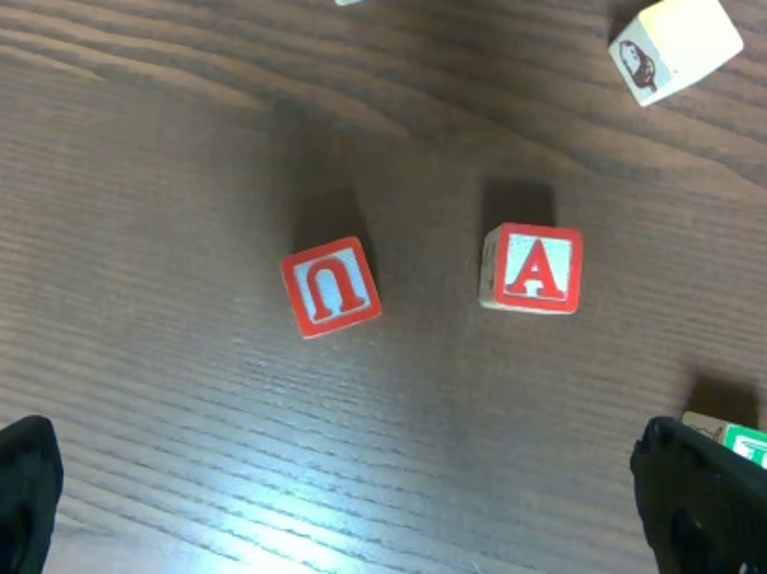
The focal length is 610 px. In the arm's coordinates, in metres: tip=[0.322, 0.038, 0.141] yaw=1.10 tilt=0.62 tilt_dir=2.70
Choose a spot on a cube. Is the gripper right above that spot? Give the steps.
Cube: pixel (680, 40)
Where the gripper would land: (345, 383)
Gap right in the picture: about 0.124 m
Gap up in the picture: about 0.129 m
Picture right, in the arm's axes = (cos(yaw), sin(yaw)) = (cos(1.10), sin(1.10)) = (0.454, 0.891)
Picture up, in the arm's axes = (-sin(yaw), cos(yaw)) = (-0.891, 0.454)
Move = gap right * picture right + gap up * picture up = 0.124 * (0.454, 0.891) + 0.129 * (-0.891, 0.454) = (-0.059, 0.169) m
New position = tip + move = (0.322, 0.038) + (-0.059, 0.169) = (0.263, 0.207) m
Length of the move = sqrt((-0.059)^2 + 0.169^2) = 0.179 m
Lined up (within 0.02 m)? 0.179 >= 0.02, so no
